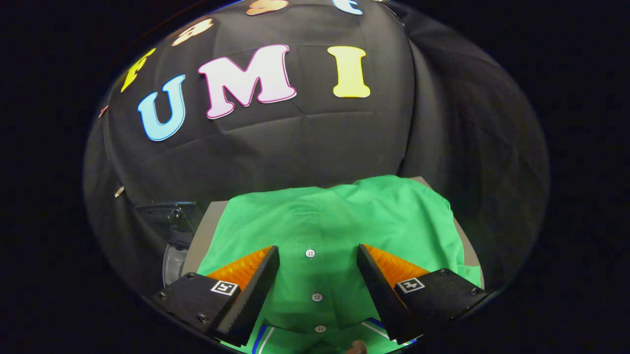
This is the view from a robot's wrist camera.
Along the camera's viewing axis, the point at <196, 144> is 51.4 cm out.
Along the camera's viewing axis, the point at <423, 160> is 63.5 cm out.
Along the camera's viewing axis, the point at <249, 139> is 57.6 cm out.
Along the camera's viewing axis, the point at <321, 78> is 49.1 cm out.
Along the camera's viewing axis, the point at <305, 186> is 77.5 cm out.
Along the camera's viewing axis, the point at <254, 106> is 50.3 cm out.
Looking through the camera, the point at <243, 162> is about 62.7 cm away.
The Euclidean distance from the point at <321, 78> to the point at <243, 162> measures 50.6 cm.
